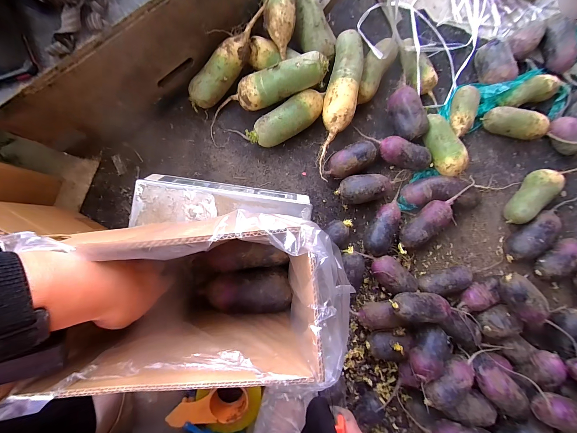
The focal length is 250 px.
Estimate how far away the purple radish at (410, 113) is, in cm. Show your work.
Edge pixels: (397, 89), (417, 138)
True size ≈ 12.5 cm
Apparent size = √((417 − 397)² + (138 − 89)²) = 53 px
Distance = focal length × true size / apparent size = 250 × 12.5 / 53 = 59.0 cm
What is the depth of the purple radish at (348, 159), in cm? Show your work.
Edge pixels: (325, 174), (376, 146)
True size ≈ 13.5 cm
Apparent size = √((376 − 325)² + (174 − 146)²) = 58 px
Distance = focal length × true size / apparent size = 250 × 13.5 / 58 = 58.2 cm
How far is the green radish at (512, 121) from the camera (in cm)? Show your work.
Edge pixels: (482, 117), (548, 129)
True size ≈ 15.9 cm
Apparent size = √((548 − 482)² + (129 − 117)²) = 67 px
Distance = focal length × true size / apparent size = 250 × 15.9 / 67 = 59.3 cm
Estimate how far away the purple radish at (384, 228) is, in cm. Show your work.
Edge pixels: (396, 201), (369, 254)
True size ≈ 13.6 cm
Apparent size = √((396 − 369)² + (254 − 201)²) = 59 px
Distance = focal length × true size / apparent size = 250 × 13.6 / 59 = 57.6 cm
